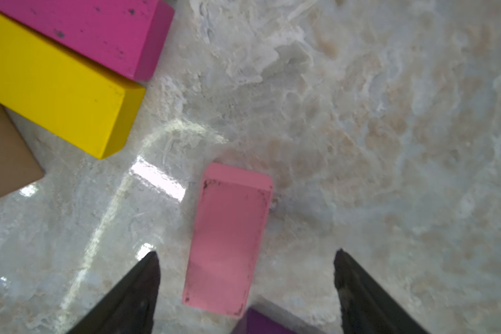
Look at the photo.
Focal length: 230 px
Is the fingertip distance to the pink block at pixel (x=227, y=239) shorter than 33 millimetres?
Yes.
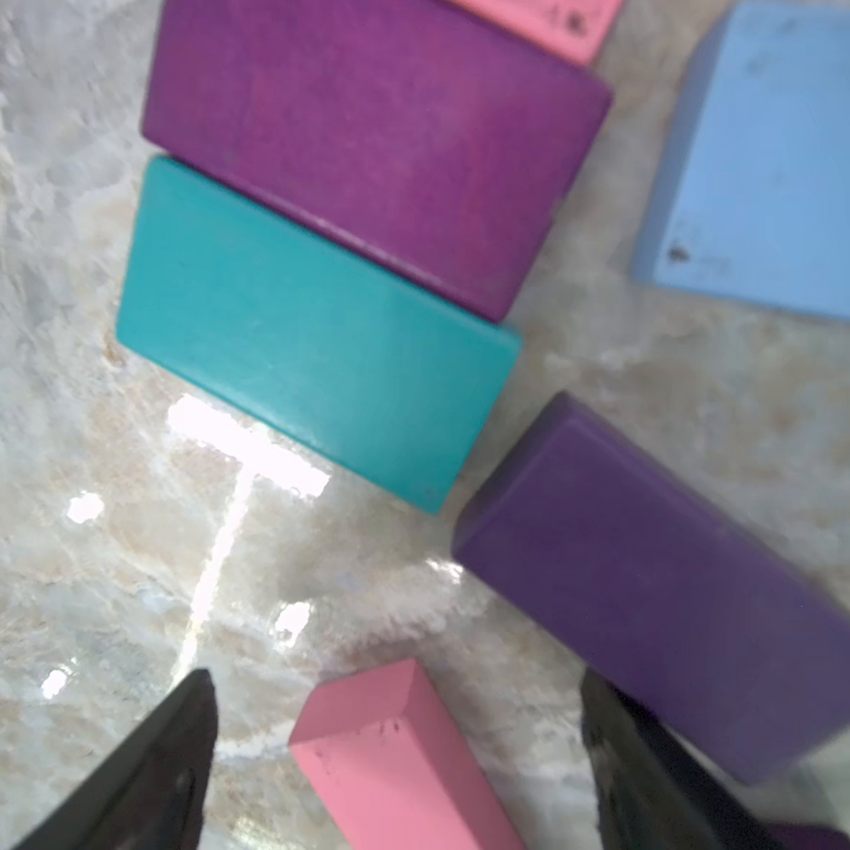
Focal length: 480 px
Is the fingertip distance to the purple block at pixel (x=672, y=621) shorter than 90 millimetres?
Yes.
